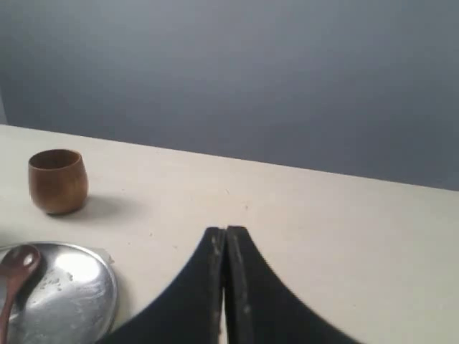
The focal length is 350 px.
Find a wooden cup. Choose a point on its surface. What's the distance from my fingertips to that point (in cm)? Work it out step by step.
Where the fingertips would meet: pixel (226, 251), depth ≈ 12.0 cm
Wooden cup: pixel (58, 178), depth ≈ 46.2 cm
Forward = object depth - fingertip depth = 46.2 - 12.0 = 34.2 cm
Right of the fingertips ≈ -22.0 cm
Down from the fingertips ≈ -0.4 cm
Distance = sqrt(forward^2 + right^2 + down^2) = sqrt(34.2^2 + (-22.0)^2 + (-0.4)^2) = 40.7 cm
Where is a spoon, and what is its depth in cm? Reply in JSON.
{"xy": [19, 263], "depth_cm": 38.9}
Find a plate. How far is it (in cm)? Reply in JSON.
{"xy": [66, 304], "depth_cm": 35.4}
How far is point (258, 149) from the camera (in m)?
0.897
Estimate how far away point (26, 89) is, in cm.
99.8
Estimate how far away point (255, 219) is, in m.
0.517
